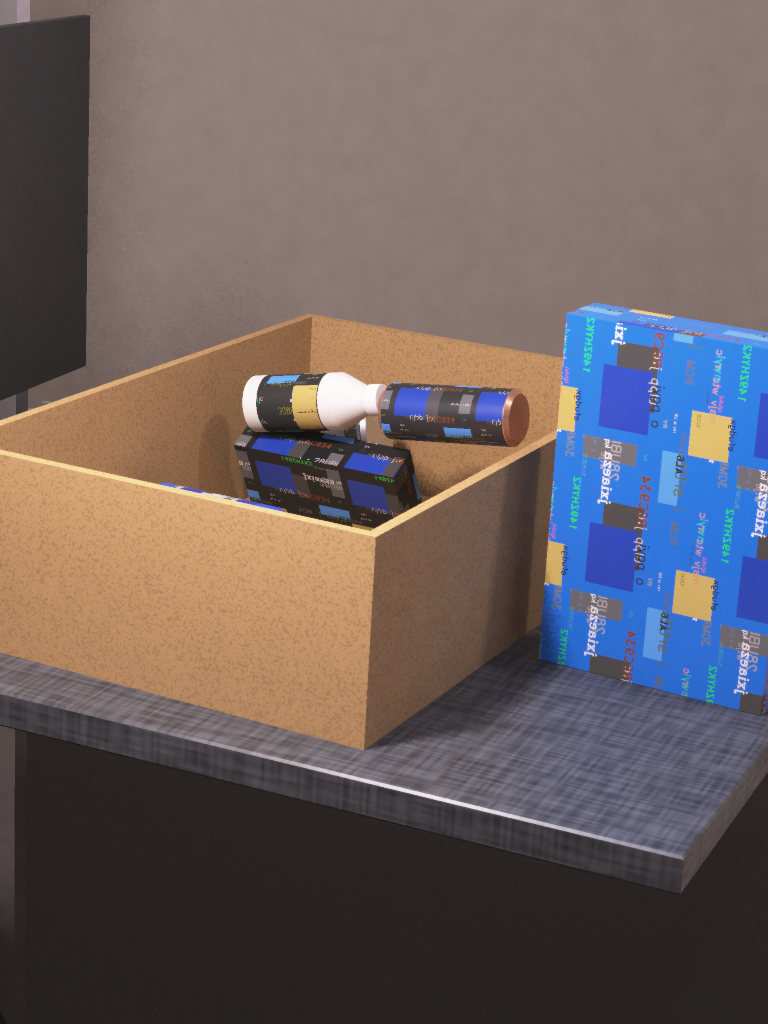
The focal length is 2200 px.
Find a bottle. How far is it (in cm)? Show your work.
Position in the image: (308, 402)
Opposite edges: (314, 373), (315, 430)
Size in pixels = √((315 - 314)² + (430 - 373)²) = 57 px
True size ≈ 5.4 cm
Distance from the camera = focal length × true size / size in pixels = 2200 × 5.4 / 57 = 208.4 cm
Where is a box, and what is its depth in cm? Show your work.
Position in the image: (328, 476)
Opposite edges: (238, 460), (420, 496)
Size in pixels = √((420 - 238)² + (496 - 460)²) = 186 px
True size ≈ 18.3 cm
Distance from the camera = focal length × true size / size in pixels = 2200 × 18.3 / 186 = 216.5 cm
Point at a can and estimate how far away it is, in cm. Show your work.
Position in the image: (454, 414)
Opposite edges: (378, 410), (529, 418)
Size in pixels = √((529 - 378)² + (418 - 410)²) = 151 px
True size ≈ 14.0 cm
Distance from the camera = focal length × true size / size in pixels = 2200 × 14.0 / 151 = 204.0 cm
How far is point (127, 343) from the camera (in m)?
4.292
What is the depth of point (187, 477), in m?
2.120
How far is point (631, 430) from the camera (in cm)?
176.5
